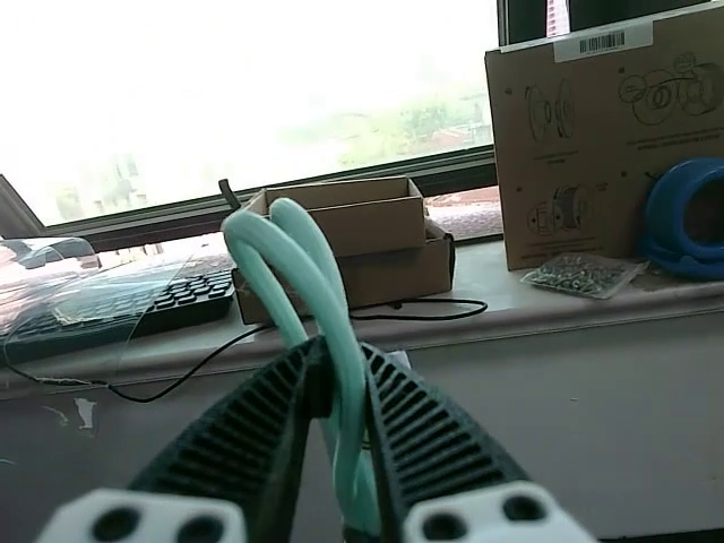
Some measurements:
1. Looking at this photo, what's the depth of pixel 660,96 in cm?
39.9
2. i need the depth for pixel 433,270
Give it in cm.
43.3
3. Could you estimate how far pixel 516,231 is from the camera in cm?
44.8
4. Tell me the distance from the viewpoint to pixel 710,477. Give it in cm.
46.5
5. Pixel 414,220 — depth in cm?
41.2
6. I want to know how far pixel 647,234 is from the camera. Give it in cm.
43.1
7. how far pixel 647,234 from pixel 710,477
Give it in cm.
23.6
